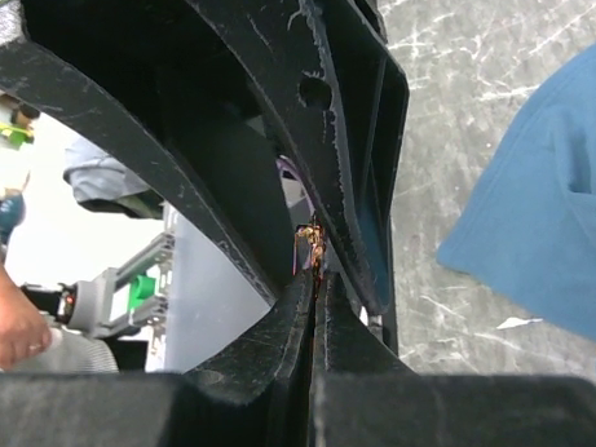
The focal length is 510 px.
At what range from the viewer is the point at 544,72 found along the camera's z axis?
38.2 cm

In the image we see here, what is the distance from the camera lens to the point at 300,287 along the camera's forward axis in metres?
0.128

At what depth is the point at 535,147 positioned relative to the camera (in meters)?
0.367

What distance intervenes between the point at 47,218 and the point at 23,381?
225.8 centimetres

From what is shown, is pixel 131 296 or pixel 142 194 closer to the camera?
pixel 131 296

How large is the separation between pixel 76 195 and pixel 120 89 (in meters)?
1.474

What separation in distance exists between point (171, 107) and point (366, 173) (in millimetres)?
57

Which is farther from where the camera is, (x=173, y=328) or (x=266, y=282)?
(x=173, y=328)

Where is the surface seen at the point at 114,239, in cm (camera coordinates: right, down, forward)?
(-61.6, 5.4, 176.2)

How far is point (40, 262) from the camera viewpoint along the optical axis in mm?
2009

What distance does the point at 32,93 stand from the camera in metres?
0.120

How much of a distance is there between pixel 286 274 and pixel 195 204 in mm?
42

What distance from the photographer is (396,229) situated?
1.582 feet

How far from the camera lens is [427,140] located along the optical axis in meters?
0.475

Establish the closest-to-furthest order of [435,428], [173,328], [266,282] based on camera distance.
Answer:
1. [435,428]
2. [266,282]
3. [173,328]

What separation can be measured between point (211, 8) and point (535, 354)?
0.326m

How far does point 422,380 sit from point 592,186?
1.101ft

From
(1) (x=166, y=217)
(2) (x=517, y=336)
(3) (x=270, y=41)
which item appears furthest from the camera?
(1) (x=166, y=217)

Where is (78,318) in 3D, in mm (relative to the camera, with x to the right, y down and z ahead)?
(-457, 198, 1094)

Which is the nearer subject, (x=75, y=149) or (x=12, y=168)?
(x=75, y=149)

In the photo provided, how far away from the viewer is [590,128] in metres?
0.331

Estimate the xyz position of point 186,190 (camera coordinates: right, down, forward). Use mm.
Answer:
(-31, -9, 146)

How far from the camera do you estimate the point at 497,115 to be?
1.353 feet
